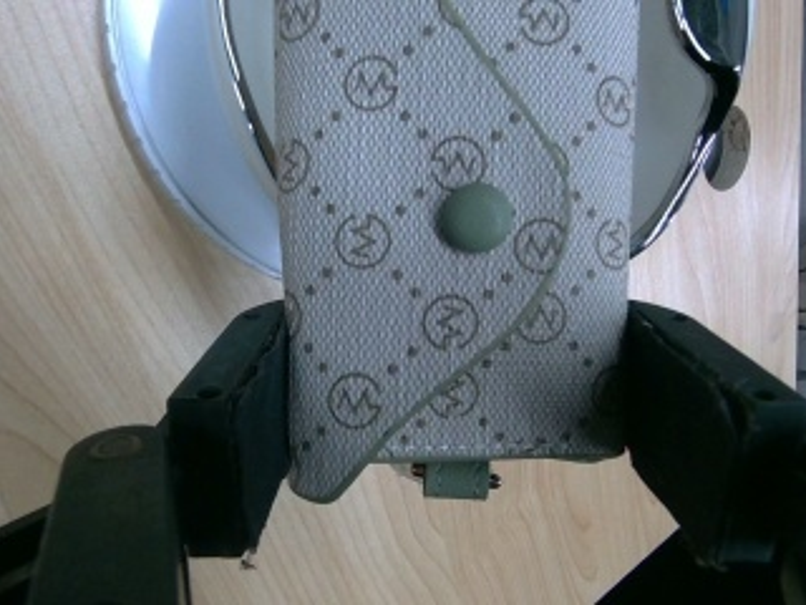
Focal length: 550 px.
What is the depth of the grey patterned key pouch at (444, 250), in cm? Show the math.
True size ≈ 5.2 cm
Endpoints: (283, 250), (625, 250)
Size in the image = 625 - 283 = 342 px
Depth = focal length * true size / size in the image = 550 * 5.2 / 342 = 8.4 cm
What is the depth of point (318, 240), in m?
0.080
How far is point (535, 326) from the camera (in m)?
0.083
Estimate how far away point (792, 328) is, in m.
0.413
